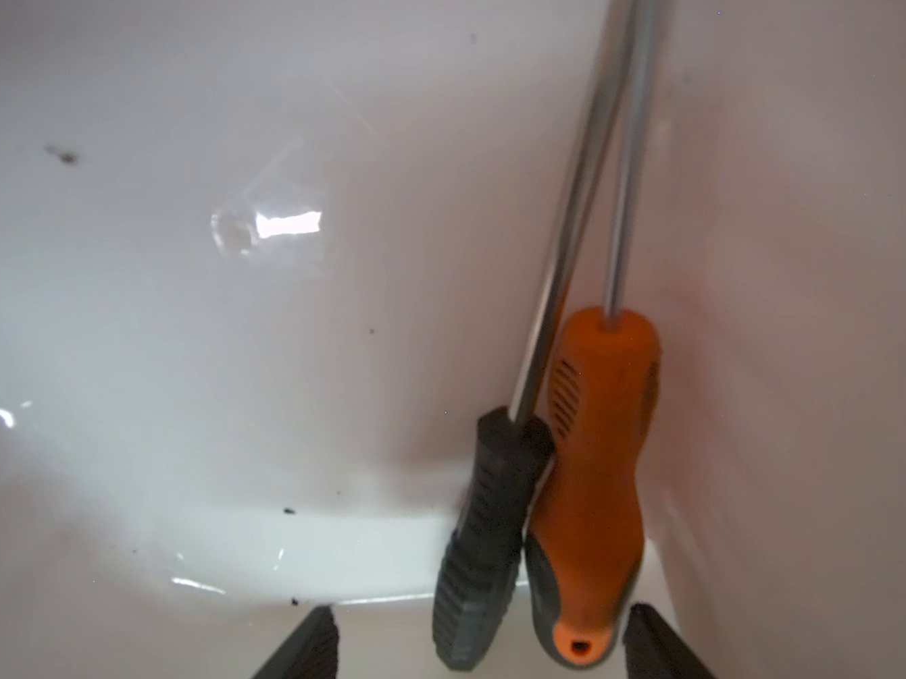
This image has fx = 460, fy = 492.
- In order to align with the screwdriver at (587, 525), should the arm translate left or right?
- right
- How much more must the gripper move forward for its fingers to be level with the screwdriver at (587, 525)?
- 9 mm
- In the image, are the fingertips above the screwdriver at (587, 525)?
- no
